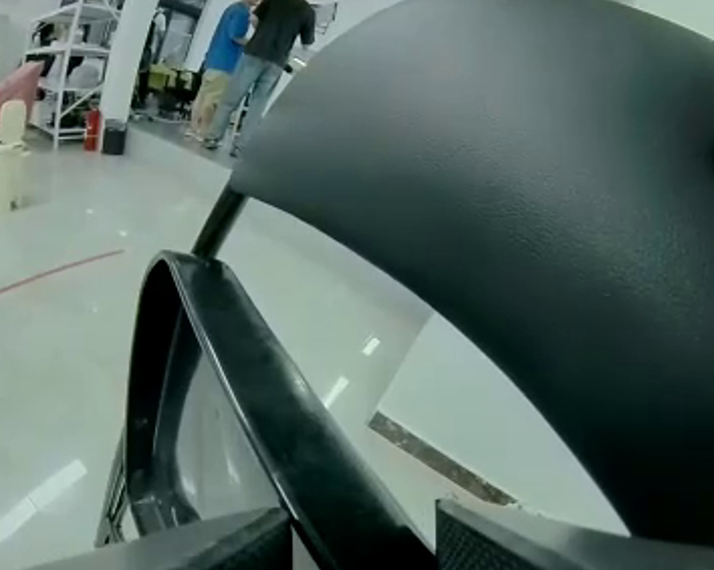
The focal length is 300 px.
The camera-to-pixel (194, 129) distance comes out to 2.89 m.
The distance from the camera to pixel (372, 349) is 1.50 m.
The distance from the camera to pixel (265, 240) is 2.13 m.
